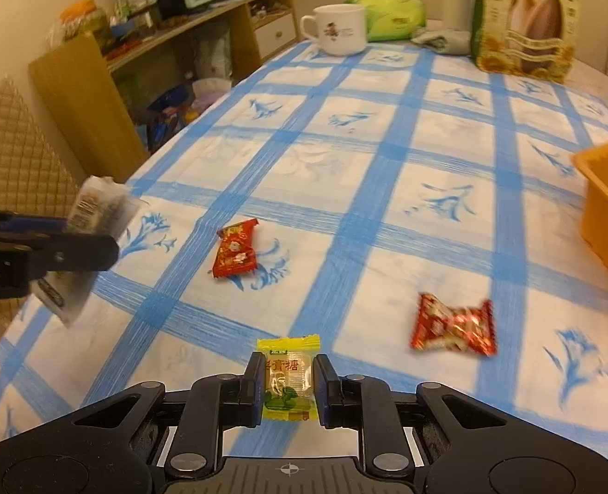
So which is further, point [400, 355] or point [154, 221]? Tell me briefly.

Between point [400, 355] and point [154, 221], the more distant from the lens is point [154, 221].

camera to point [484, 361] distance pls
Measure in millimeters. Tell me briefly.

Point [484, 361] is at a depth of 179 millimetres.

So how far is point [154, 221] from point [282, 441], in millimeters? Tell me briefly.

Between point [154, 221] and point [282, 441], the distance is 223 millimetres.

